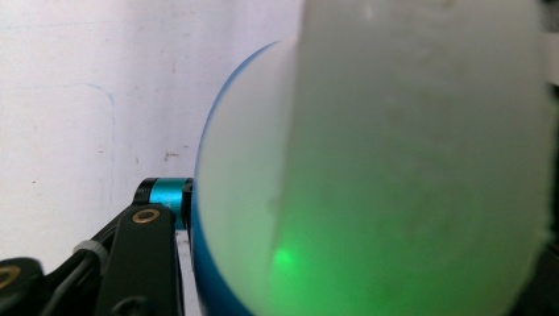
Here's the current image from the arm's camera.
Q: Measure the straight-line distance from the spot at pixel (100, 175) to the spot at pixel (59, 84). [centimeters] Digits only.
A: 11.2
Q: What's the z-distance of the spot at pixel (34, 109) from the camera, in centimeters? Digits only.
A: 30.1
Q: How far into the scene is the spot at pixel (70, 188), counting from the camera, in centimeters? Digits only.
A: 28.8
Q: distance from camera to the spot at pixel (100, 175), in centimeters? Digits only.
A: 29.1
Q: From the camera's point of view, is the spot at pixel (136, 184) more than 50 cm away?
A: no
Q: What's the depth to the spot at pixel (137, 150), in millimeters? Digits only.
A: 295
